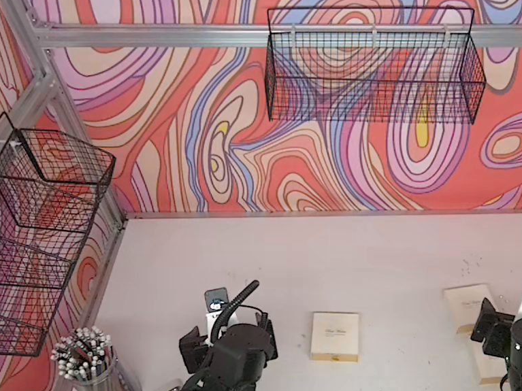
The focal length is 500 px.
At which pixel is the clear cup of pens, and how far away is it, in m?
(88, 357), 0.777 m
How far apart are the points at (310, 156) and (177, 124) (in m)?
0.295
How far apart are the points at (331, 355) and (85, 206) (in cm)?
50.0
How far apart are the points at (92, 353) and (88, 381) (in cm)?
4.7
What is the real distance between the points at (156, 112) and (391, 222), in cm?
59.9
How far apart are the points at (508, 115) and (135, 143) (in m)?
0.813
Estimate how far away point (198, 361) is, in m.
0.733
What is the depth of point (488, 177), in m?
1.196
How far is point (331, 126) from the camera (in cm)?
108.4
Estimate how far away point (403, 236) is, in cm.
124.4
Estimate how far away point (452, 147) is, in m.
1.131
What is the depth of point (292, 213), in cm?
126.3
